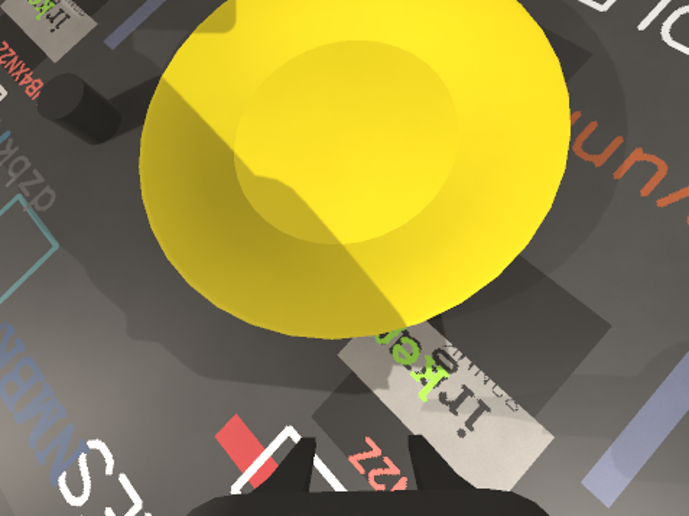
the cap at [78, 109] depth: 8.0 inches
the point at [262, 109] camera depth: 8.1 inches
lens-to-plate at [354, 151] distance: 7.4 inches
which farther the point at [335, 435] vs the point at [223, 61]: the point at [223, 61]
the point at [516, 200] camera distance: 6.1 inches
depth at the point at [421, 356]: 6.4 inches
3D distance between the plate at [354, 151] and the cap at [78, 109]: 6.4 inches
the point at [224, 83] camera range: 8.2 inches
